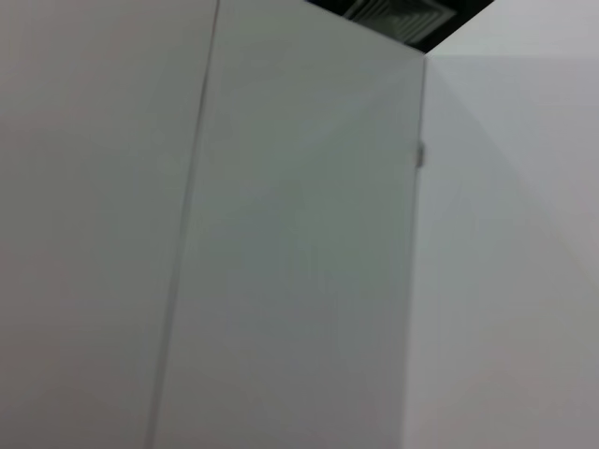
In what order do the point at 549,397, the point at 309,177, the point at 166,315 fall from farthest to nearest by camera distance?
the point at 309,177 → the point at 166,315 → the point at 549,397

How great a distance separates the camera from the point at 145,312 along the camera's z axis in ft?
2.49

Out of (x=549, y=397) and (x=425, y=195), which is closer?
(x=549, y=397)

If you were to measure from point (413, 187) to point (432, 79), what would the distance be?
21.1 cm

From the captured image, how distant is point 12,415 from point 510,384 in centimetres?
59.9

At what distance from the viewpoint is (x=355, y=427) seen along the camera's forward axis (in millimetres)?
845

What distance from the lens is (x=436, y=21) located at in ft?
12.12

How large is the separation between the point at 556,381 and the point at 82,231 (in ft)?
1.99

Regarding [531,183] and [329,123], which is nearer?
[531,183]

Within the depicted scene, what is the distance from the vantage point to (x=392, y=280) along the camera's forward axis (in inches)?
36.76

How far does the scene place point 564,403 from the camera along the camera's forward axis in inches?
24.85

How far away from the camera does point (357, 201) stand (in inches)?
37.05

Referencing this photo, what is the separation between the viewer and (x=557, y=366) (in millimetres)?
652

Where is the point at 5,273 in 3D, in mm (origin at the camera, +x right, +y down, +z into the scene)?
(-367, 58, 699)

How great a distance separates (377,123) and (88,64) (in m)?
0.48

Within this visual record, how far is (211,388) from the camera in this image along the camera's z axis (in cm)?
77.2

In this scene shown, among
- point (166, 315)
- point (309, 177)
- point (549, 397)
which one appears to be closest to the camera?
point (549, 397)

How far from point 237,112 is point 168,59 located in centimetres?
12.7

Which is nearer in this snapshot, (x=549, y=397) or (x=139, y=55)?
(x=549, y=397)

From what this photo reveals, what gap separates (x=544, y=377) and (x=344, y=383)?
0.971 feet

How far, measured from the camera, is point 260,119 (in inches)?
35.38

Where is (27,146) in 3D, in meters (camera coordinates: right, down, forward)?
(-0.359, -0.103, 0.740)

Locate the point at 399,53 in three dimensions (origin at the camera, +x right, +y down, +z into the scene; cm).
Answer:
(17.4, -32.0, 105.9)
